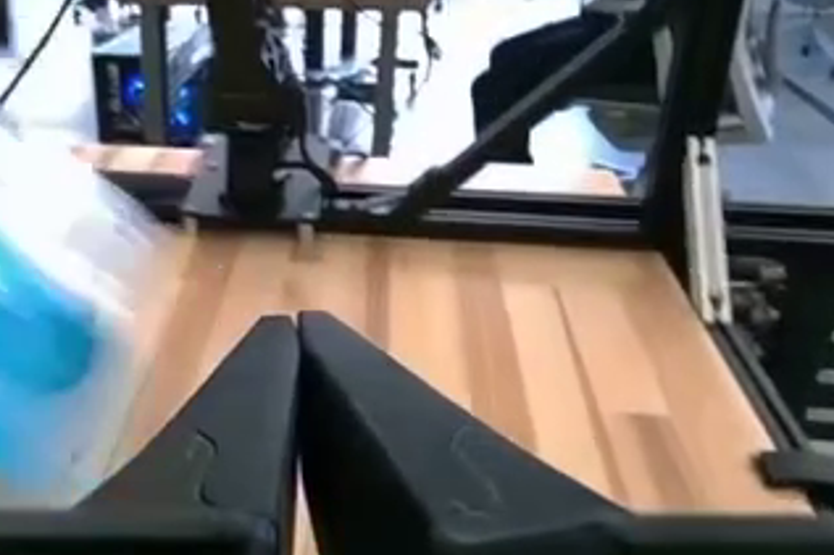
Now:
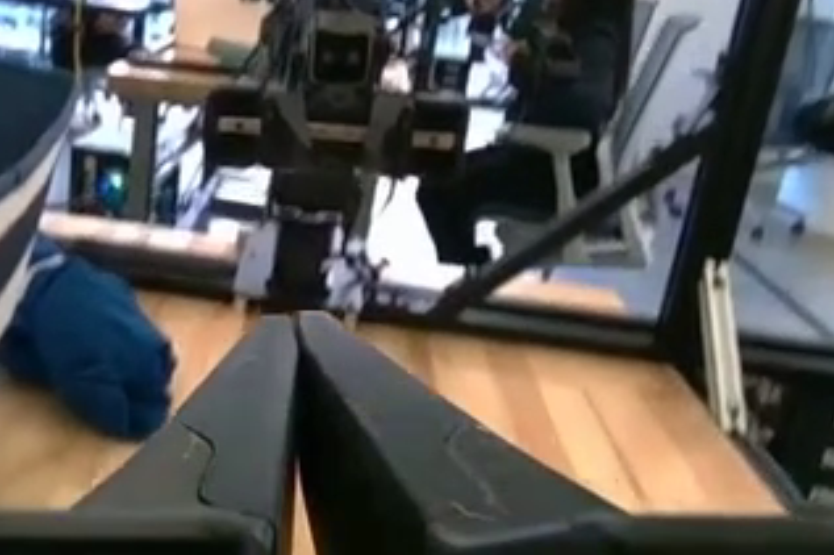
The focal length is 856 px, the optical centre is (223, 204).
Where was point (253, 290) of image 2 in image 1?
[205, 208]
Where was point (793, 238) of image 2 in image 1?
out of view
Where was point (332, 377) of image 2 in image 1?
on the gripper
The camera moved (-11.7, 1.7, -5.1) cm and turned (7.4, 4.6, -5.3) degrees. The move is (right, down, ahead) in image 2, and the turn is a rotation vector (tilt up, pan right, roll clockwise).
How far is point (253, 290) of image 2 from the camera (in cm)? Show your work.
In image 1: (205, 208)
Lens distortion: small
With the camera's turn undone = (205, 208) rotated by (-7.4, -4.6, 5.3) degrees = (130, 315)
Disparity in x = 130 - 253 = -123 px
Pixels from centre = 130 - 223 = -93 px
Depth = (focal length · move right - pixels from centre · move ahead) / disparity = (856 · (-11.7) - (-93) · (-5.1)) / (-123) = (-10015.2 - 474.3) / (-123) = -10489.5 / (-123) = 85.3 cm
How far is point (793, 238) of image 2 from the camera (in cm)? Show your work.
In image 1: out of view, so can't triangulate
Depth by eye ≈ 459.2 cm
